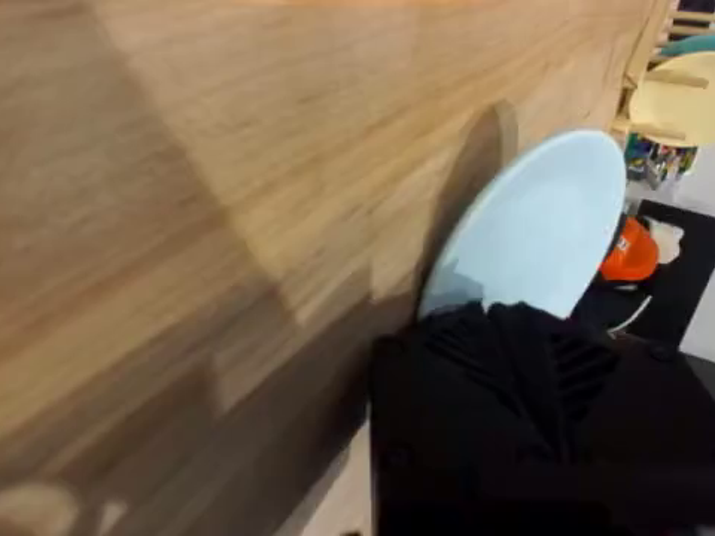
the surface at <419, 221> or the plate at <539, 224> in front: surface at <419, 221>
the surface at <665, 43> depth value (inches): 21
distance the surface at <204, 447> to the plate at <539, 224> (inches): 6
